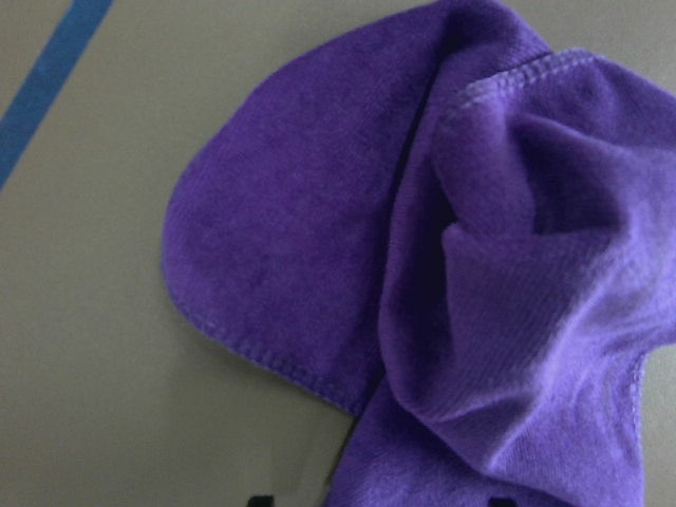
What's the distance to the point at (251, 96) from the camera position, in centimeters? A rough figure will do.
15 centimeters.
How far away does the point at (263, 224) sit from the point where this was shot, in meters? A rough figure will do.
0.15 meters.
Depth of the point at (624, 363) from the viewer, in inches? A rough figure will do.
7 inches.
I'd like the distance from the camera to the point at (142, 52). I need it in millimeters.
150 millimeters.
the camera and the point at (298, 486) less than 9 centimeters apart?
No.
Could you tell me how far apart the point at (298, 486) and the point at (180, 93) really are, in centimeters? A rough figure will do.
13 centimeters.
